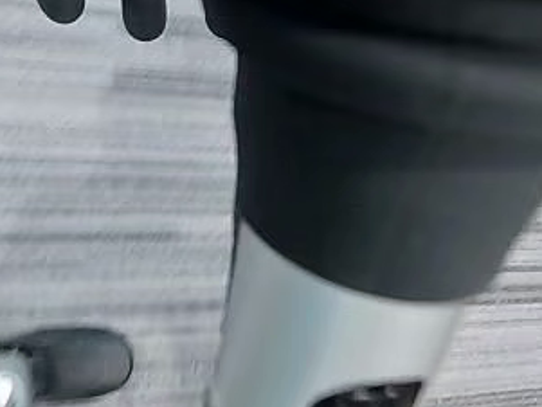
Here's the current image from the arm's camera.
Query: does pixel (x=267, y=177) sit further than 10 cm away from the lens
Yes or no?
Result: no
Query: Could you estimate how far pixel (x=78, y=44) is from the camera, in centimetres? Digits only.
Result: 56.9
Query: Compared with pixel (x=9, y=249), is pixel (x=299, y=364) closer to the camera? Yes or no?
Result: yes
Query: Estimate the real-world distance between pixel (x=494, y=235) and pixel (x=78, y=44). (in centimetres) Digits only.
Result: 57.7
